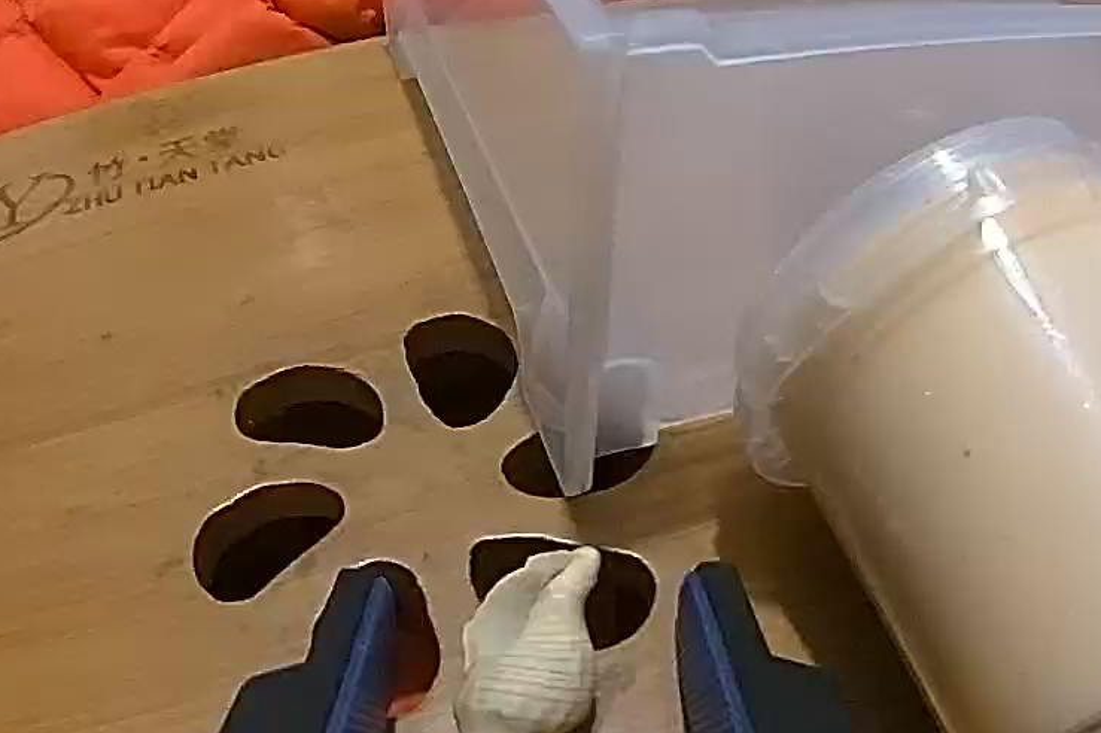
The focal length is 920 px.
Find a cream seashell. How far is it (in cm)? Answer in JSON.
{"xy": [520, 700], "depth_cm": 10.8}
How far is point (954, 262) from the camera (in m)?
0.094
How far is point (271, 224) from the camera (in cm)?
19.5
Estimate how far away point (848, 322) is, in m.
0.100
